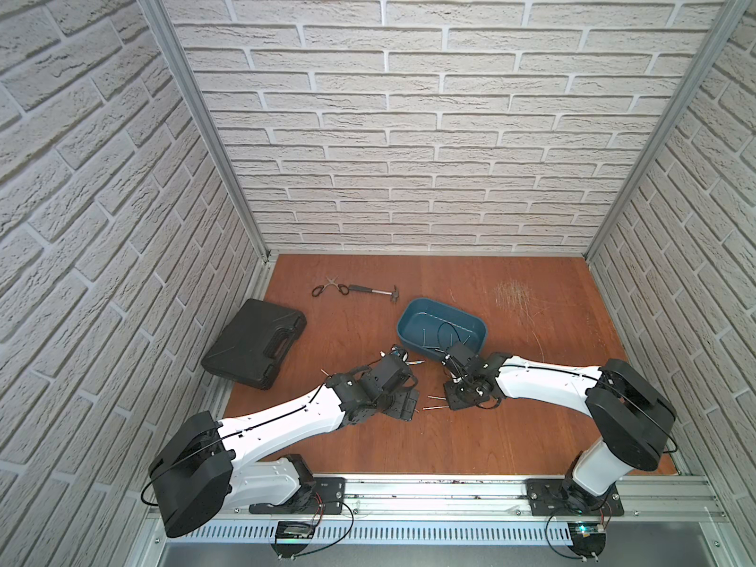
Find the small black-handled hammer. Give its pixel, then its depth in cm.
(394, 295), 110.0 cm
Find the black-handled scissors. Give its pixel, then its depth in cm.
(317, 290), 112.2 cm
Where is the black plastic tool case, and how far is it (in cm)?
(249, 352), 91.5 cm
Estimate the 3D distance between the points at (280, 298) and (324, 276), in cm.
15.7
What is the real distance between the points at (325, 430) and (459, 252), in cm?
86.3
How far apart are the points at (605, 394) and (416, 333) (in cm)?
61.7
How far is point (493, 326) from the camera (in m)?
1.04
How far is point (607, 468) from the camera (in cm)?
56.0
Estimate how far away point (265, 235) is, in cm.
121.8
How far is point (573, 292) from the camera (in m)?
1.13
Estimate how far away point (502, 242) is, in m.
1.24
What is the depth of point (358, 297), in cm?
111.0
